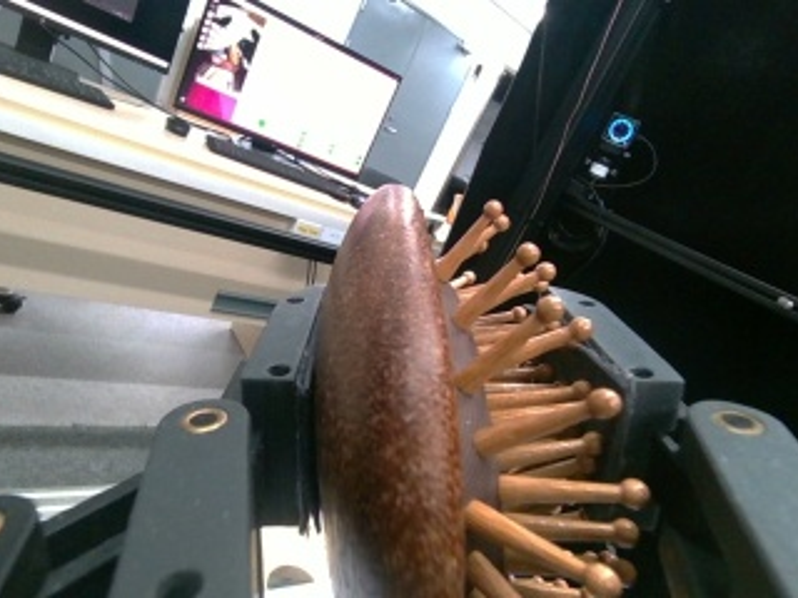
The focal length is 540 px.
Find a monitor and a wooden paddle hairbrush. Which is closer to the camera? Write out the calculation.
Monitor: at (278, 83), depth: about 158.5 cm
Wooden paddle hairbrush: at (412, 360), depth: about 7.2 cm
Compare the depths: 7.2 < 158.5
Closer: wooden paddle hairbrush
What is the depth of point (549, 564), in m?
0.070
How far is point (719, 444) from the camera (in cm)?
6.7
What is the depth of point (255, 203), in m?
1.336
